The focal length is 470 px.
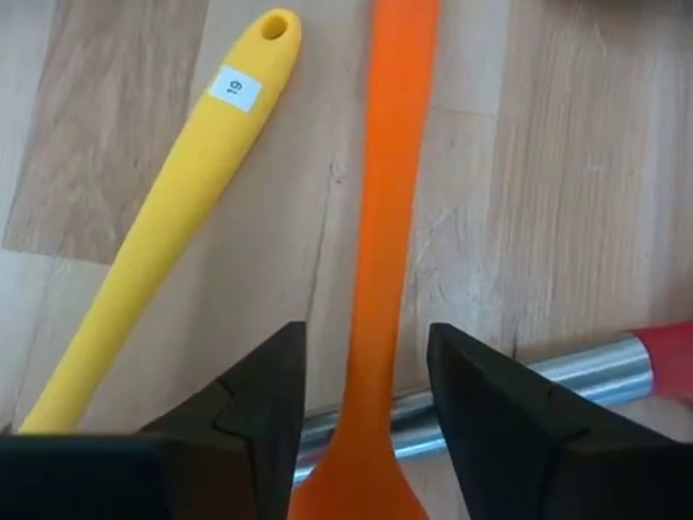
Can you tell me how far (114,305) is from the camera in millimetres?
104

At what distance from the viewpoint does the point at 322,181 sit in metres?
0.129

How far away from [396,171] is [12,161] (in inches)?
4.32

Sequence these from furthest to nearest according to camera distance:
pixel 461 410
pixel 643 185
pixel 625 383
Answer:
pixel 643 185
pixel 625 383
pixel 461 410

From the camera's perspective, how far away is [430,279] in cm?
12.6

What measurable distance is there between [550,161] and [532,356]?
5.3cm

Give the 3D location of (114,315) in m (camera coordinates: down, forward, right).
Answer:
(0.013, 0.104, -0.053)

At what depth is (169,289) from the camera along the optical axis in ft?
0.412

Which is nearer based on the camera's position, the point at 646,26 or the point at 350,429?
the point at 350,429

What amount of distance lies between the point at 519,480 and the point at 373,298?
52 millimetres

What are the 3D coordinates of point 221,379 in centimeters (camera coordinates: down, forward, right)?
(1.9, 7.3, -2.0)

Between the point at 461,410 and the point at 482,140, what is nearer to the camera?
the point at 461,410

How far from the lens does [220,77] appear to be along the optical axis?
0.120m

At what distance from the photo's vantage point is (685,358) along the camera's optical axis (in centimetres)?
10.8

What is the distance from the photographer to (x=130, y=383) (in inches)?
4.84

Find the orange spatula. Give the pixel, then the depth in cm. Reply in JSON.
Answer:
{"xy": [386, 218], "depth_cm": 11.4}

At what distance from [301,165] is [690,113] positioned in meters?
0.107

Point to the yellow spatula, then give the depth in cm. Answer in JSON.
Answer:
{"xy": [159, 244], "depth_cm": 10.8}

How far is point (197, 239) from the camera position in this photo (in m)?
0.127
